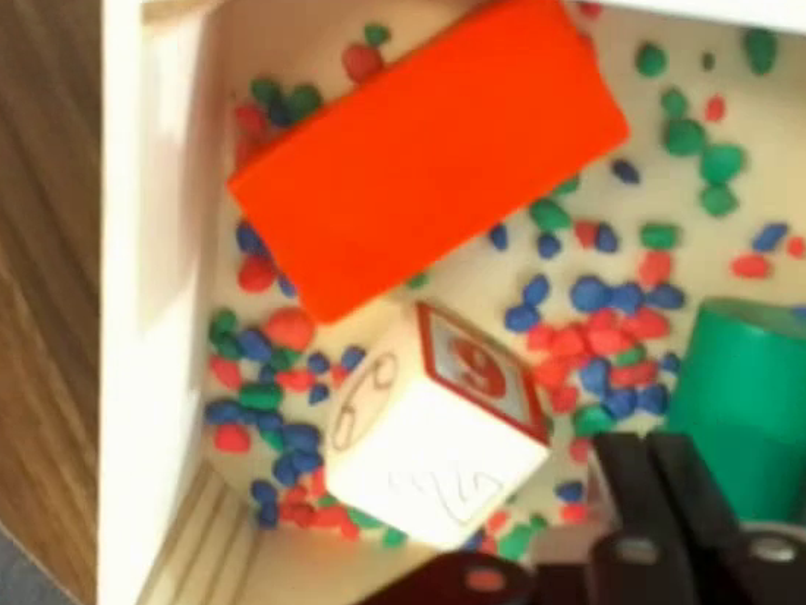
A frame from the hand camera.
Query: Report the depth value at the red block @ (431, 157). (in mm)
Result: 170 mm
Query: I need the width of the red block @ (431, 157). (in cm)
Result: 3.1 cm
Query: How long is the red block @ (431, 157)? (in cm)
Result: 6.0 cm
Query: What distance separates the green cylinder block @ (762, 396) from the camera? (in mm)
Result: 202 mm
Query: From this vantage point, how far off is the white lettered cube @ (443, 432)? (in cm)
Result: 19.7 cm
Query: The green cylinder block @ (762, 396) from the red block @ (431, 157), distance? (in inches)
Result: 3.1 in
